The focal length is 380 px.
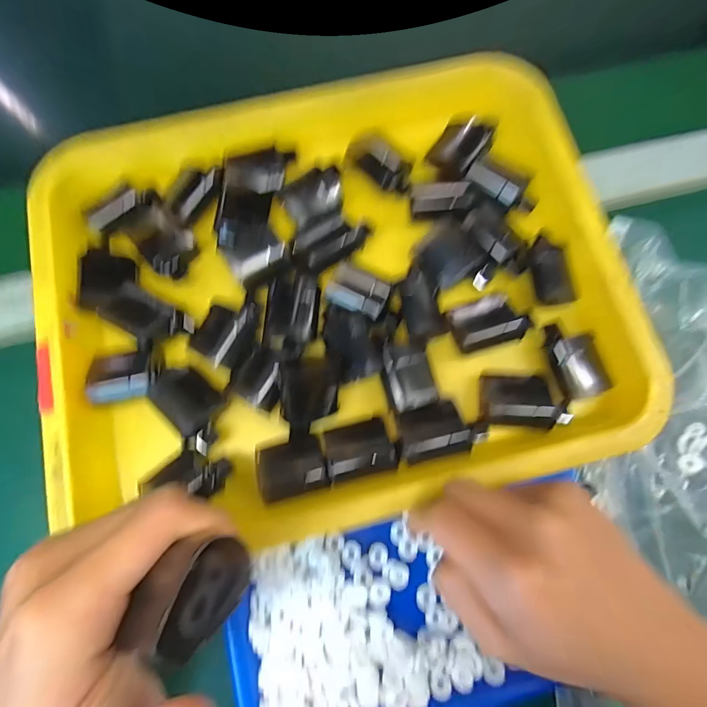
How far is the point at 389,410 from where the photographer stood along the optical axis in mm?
248

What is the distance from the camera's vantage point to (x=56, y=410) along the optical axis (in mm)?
230

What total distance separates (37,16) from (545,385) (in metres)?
2.190

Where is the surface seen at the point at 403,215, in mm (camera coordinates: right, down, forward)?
(39, -106, 288)

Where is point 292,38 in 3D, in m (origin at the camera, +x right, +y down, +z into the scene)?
(-0.157, -0.814, 0.969)

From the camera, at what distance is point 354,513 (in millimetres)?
221

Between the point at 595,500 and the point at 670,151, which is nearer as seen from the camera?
the point at 595,500

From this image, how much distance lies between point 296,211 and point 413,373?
0.478 feet

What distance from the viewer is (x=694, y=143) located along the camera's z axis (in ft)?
1.208

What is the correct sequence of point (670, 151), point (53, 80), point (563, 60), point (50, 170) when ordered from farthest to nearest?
point (53, 80), point (563, 60), point (670, 151), point (50, 170)

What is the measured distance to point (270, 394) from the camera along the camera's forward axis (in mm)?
242

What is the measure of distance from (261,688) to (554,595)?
0.200m

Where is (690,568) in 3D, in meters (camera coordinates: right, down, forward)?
(0.232, 0.148, 0.259)

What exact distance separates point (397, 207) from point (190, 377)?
0.197m

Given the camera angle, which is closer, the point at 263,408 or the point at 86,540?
the point at 86,540

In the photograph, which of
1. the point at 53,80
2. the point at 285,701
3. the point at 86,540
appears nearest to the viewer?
the point at 86,540

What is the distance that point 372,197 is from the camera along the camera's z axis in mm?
291

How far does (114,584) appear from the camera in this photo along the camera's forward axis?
0.122 metres

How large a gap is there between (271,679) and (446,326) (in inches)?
10.08

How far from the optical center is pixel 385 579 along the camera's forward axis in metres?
0.258

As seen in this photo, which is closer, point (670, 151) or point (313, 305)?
point (313, 305)

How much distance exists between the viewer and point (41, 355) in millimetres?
236

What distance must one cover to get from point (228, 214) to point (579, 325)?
263 mm
